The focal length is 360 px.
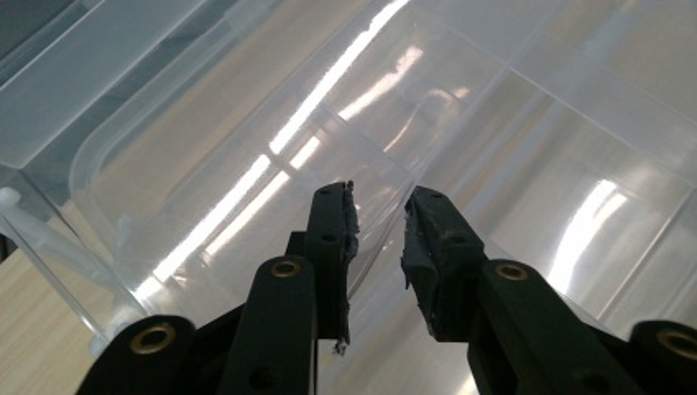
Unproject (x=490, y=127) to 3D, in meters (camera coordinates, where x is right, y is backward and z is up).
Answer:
(0.114, -0.286, 0.057)

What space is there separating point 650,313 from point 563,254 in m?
0.064

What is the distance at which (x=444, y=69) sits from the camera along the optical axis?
0.305m

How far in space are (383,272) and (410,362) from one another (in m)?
0.063

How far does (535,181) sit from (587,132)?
0.199ft

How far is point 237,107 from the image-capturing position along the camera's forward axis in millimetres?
308

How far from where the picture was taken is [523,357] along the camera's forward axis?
0.055 metres

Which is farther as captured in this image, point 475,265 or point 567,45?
point 567,45

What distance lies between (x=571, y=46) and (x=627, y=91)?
0.188 feet

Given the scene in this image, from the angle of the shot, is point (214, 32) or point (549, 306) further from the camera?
point (214, 32)

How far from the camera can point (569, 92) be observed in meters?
0.289

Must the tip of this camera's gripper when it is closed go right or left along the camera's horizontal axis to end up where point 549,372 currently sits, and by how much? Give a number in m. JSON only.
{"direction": "right", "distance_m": 0.018}

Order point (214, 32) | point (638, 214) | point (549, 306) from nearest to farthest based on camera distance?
point (549, 306) < point (638, 214) < point (214, 32)

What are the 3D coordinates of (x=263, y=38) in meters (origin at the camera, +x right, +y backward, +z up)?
(-0.078, -0.326, 0.146)

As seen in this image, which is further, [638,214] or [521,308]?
[638,214]

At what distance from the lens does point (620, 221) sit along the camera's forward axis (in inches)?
10.12

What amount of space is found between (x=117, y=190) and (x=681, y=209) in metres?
0.432

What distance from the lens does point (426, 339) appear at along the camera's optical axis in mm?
246

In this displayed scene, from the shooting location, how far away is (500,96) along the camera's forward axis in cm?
29.3

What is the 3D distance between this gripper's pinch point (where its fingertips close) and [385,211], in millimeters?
161

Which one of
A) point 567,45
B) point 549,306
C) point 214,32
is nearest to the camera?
point 549,306

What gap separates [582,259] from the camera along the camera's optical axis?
0.252 meters

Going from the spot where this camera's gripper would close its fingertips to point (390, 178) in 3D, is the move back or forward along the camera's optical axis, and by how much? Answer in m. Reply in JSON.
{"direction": "forward", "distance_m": 0.170}

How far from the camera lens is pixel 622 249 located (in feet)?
0.825

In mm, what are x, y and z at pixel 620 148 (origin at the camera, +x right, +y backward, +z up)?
(209, -272, 38)

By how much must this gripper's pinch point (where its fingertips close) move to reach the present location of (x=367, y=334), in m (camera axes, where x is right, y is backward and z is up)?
(0.003, -0.136, -0.089)

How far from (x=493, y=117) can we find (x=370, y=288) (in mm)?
168
